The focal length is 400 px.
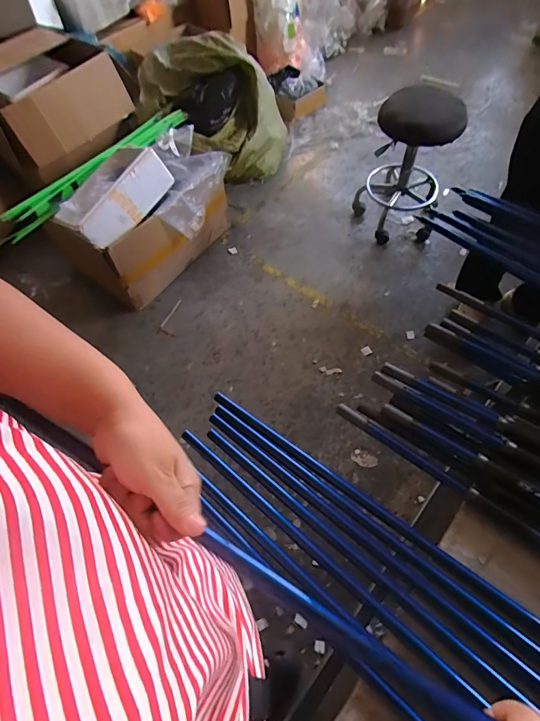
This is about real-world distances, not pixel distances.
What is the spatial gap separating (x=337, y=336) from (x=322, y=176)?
960mm

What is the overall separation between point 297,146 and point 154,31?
95.4 cm

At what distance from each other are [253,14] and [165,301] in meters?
1.70

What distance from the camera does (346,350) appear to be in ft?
5.04

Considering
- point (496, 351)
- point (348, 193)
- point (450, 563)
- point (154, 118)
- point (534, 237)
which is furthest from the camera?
point (348, 193)

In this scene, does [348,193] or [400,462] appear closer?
[400,462]

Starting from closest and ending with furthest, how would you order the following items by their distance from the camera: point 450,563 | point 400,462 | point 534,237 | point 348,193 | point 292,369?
1. point 450,563
2. point 534,237
3. point 400,462
4. point 292,369
5. point 348,193

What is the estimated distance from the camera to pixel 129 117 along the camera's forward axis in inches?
70.15

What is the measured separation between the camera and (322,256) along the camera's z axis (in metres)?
1.79

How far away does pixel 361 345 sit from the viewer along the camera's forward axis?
5.078 feet

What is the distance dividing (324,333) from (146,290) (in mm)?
735

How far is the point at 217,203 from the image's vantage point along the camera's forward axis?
1.71m

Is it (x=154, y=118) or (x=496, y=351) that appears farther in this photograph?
(x=154, y=118)

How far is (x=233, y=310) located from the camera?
1692mm

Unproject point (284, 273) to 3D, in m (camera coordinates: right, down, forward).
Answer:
(0.063, -0.375, 1.742)

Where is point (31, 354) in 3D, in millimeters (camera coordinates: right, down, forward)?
(-186, -5, 315)

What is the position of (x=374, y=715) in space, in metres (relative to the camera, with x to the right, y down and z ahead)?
(0.104, 0.354, 0.403)

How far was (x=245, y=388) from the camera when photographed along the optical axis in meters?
1.52

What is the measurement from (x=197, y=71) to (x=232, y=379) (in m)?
1.33

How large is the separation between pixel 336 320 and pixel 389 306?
225mm

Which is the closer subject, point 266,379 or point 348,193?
point 266,379

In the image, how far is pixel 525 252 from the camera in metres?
0.71

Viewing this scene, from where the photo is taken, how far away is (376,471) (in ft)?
4.30
